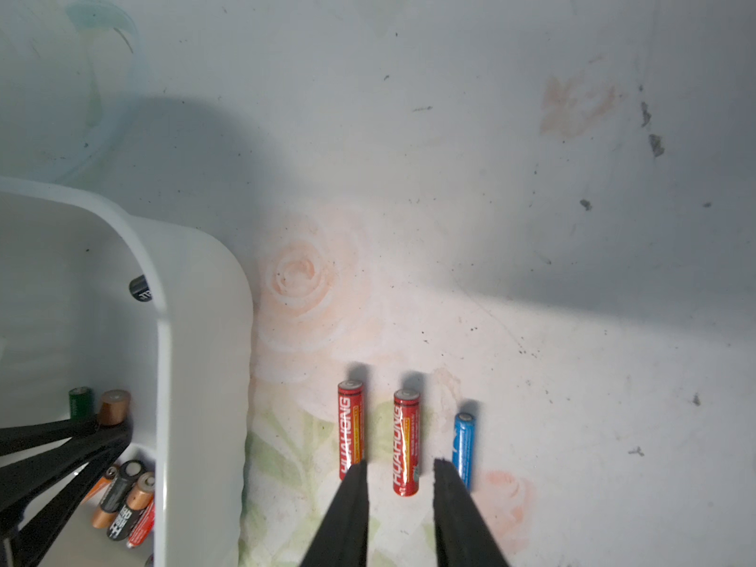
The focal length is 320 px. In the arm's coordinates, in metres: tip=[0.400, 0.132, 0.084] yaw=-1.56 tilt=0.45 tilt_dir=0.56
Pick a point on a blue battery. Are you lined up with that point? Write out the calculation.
Blue battery: at (465, 426)
Where the gripper would land: (424, 383)
Error right in the image ~ 0.022 m
Error up in the image ~ -0.014 m
Image right, in the arm's axes = (cos(yaw), sin(yaw)) = (cos(-1.56), sin(-1.56)) = (0.011, -1.000)
Image up, in the arm's axes = (-sin(yaw), cos(yaw)) = (1.000, 0.011)
Move = error right * image right + error up * image up = 0.022 * (0.011, -1.000) + (-0.014) * (1.000, 0.011) = (-0.014, -0.022) m
New position = tip + move = (0.400, 0.132) + (-0.014, -0.022) = (0.386, 0.110) m
Distance to move = sqrt((-0.014)**2 + (-0.022)**2) = 0.026 m
Lined up (within 0.02 m)? 0.026 >= 0.02, so no
